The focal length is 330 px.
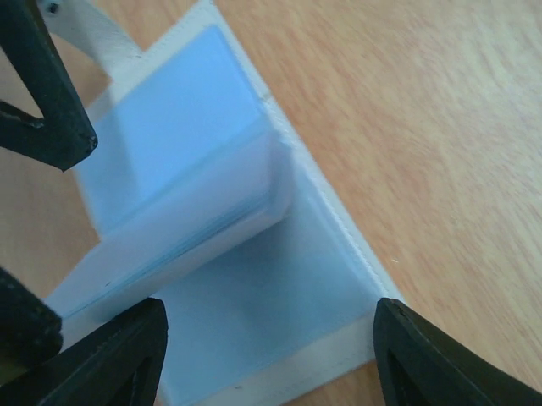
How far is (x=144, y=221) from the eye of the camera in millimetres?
144

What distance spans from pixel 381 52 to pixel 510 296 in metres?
0.09

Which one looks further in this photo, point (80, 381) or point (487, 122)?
point (487, 122)

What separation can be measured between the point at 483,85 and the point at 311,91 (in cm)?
5.8

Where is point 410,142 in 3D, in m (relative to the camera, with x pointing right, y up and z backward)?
(0.049, 0.020, -0.114)

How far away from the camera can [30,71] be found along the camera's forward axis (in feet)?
0.29

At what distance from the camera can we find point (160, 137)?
15.1 cm

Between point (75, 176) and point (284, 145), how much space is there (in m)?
0.12

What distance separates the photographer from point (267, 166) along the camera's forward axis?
12.2 cm

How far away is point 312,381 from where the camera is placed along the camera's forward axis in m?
0.12

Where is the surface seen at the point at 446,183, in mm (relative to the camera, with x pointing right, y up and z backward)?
(59, 6, -108)

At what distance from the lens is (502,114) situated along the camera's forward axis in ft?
0.34

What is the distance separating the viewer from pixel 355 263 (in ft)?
0.38

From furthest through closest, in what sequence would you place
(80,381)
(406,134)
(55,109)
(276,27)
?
(276,27) > (406,134) > (55,109) > (80,381)

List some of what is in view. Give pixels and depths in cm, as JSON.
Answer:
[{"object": "card holder", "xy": [246, 295], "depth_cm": 12.7}]

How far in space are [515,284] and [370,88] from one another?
0.259 feet

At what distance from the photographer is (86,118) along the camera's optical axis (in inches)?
3.90
